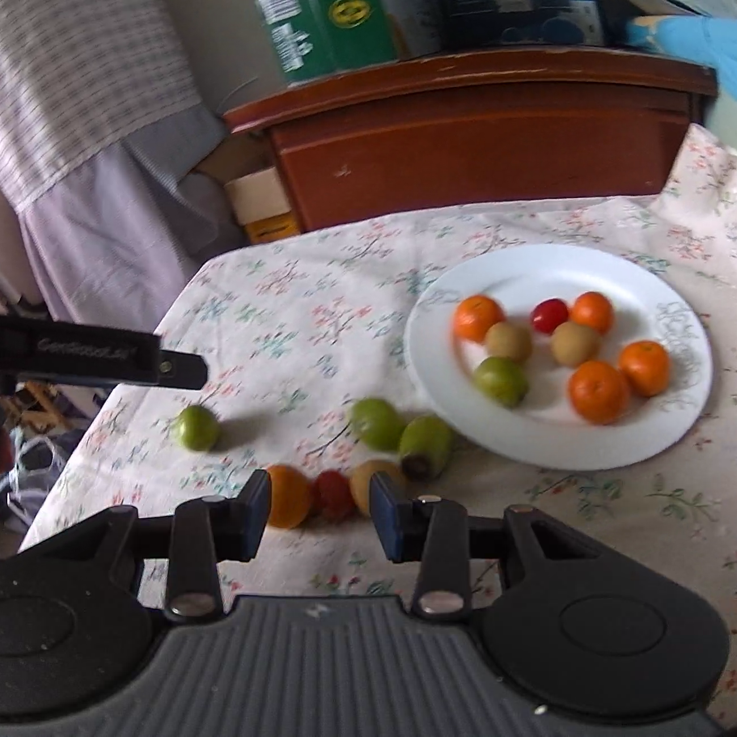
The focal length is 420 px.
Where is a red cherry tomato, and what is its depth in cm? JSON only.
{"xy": [329, 487], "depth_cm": 20.5}
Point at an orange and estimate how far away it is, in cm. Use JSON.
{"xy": [597, 387], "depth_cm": 17.4}
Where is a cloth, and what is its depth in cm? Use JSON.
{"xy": [298, 323], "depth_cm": 34.5}
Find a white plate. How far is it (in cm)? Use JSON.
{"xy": [543, 433], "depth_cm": 19.0}
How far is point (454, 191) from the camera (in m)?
0.37
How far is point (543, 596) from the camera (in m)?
0.05
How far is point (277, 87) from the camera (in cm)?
67.8
